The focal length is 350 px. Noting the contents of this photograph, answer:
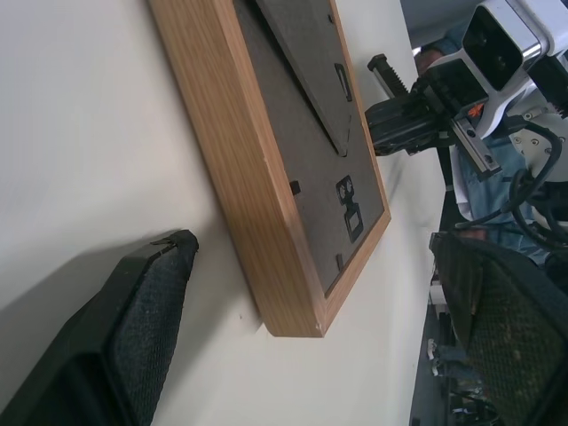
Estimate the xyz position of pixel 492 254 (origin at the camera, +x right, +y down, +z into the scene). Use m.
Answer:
(0.045, 0.009, 0.075)

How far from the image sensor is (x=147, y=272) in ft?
0.229

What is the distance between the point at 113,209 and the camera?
9.0 centimetres

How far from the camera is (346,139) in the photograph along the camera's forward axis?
161 millimetres

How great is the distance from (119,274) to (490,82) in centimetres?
22.6

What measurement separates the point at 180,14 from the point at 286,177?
0.176 ft

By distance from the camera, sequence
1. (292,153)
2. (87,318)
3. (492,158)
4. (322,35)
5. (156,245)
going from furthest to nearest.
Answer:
(492,158)
(322,35)
(292,153)
(156,245)
(87,318)

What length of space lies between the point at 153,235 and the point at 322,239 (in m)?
0.056

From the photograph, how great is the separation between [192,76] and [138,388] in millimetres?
80

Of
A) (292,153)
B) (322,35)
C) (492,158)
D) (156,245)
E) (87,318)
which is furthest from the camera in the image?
(492,158)

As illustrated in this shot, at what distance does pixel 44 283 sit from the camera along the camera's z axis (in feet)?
0.243

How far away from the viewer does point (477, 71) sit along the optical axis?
0.211 m

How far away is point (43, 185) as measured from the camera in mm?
77

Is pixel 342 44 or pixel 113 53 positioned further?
pixel 342 44

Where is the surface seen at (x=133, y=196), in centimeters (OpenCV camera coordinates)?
(-4.1, -0.5, 9.5)

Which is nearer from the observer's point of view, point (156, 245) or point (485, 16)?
point (156, 245)

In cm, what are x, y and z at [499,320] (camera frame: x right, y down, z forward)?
(4.3, 2.1, 6.9)

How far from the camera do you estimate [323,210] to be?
0.128 metres

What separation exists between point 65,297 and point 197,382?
4.8 centimetres

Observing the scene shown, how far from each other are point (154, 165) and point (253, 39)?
4.8 centimetres

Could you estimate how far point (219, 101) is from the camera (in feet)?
0.325

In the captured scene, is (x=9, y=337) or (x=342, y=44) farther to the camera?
(x=342, y=44)

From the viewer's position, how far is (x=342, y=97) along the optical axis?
165 mm
